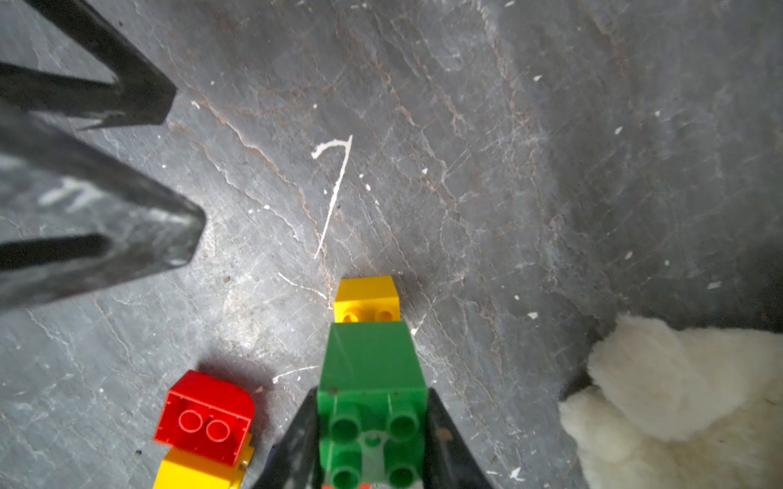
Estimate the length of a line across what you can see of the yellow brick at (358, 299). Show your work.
Real size: about 3.1 cm
Endpoints: (335, 300), (399, 298)
Size in the image = sqrt((399 - 335)^2 + (300 - 298)^2) = 64 px
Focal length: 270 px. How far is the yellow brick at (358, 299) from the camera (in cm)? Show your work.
Distance = focal length * real size / size in the image = 270 * 3.1 / 64 = 13.1 cm
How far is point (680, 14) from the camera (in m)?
0.150
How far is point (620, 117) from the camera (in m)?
0.158
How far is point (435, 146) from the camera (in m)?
0.156
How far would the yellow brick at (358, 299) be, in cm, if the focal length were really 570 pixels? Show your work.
Distance = focal length * real size / size in the image = 570 * 3.1 / 64 = 27.6 cm
